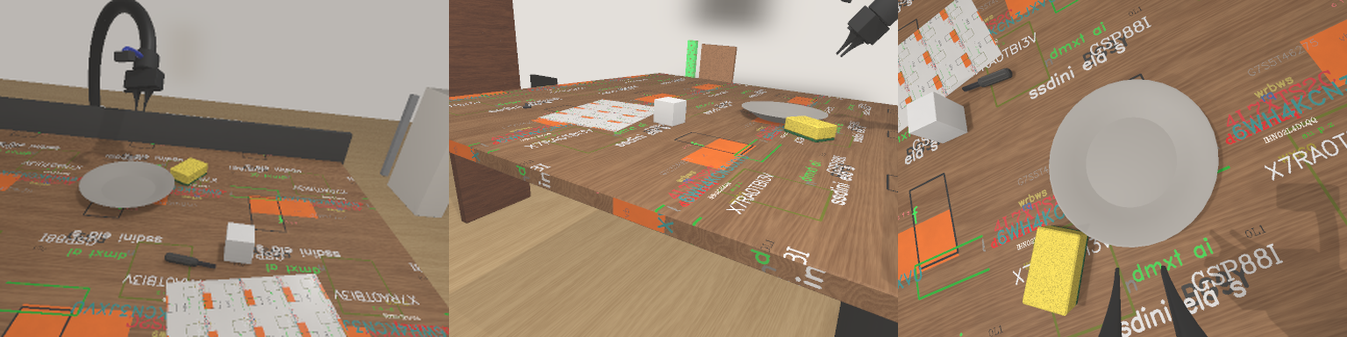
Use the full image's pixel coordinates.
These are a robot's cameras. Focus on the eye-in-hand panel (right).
Depth ordering question: the screwdriver @ <990, 79> in front of the plate @ <1133, 163> relative to the camera?
no

From the viewpoint of this shot, is the spot at <902, 250> under 26 centimetres away?
no

Determine the distance from the block @ <936, 118> to the screwdriver @ <990, 79>. Use cm. Just the number.
11.0

